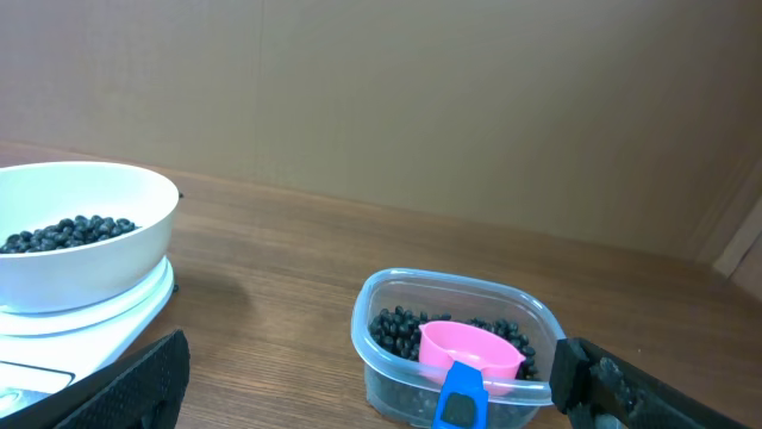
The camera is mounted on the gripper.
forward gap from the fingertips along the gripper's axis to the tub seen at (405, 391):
11.2 centimetres
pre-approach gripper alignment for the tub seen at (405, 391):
right by 1.8 centimetres, then down by 14.2 centimetres
